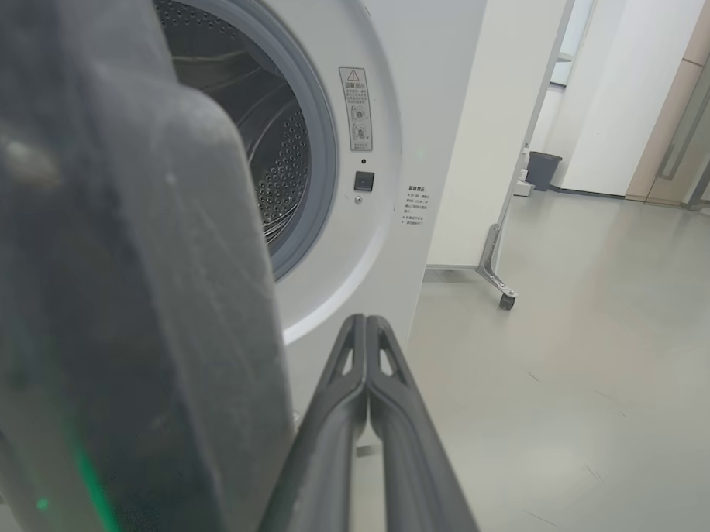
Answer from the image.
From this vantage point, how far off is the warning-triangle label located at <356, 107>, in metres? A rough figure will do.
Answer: It's about 0.38 metres away.
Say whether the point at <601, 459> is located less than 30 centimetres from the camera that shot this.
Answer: no
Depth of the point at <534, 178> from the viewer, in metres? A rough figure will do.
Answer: Looks like 3.25 metres.
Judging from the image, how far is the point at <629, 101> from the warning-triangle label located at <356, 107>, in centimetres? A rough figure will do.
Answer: 312 centimetres or so.
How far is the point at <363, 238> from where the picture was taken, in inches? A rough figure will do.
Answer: Depth: 17 inches.
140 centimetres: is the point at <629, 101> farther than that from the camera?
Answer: yes
